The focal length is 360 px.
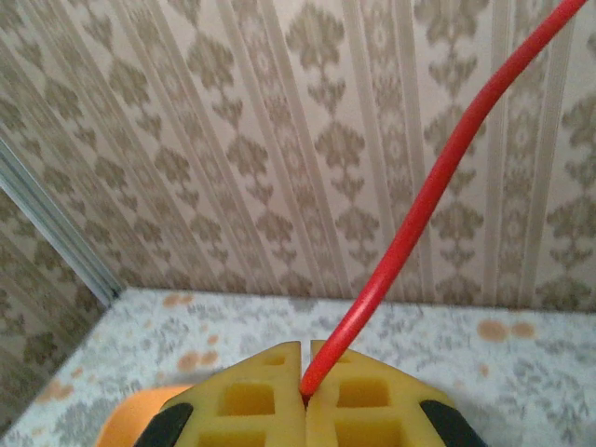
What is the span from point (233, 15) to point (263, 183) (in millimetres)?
231

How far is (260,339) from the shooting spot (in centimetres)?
63.3

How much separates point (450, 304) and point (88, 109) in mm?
662

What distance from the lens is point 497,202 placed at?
465mm

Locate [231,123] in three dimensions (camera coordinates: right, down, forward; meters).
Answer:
(-0.097, -0.139, 0.507)

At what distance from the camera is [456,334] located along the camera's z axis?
1.777ft

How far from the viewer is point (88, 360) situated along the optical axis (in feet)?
2.301

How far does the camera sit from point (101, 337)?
743 millimetres

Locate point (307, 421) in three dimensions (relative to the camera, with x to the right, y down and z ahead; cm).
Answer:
(0.1, 3.4, 6.1)

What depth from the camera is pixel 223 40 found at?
0.435 metres

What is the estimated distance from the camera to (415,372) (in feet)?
1.689

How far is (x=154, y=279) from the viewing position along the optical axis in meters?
0.828

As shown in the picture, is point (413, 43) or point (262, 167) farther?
point (262, 167)

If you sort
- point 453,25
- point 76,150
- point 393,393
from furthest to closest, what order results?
point 76,150 > point 453,25 > point 393,393

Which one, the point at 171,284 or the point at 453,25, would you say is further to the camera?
the point at 171,284

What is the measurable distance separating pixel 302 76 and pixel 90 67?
31.5 cm

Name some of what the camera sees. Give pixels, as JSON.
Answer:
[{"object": "red cable", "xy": [429, 196]}]

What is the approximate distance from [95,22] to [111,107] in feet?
0.392
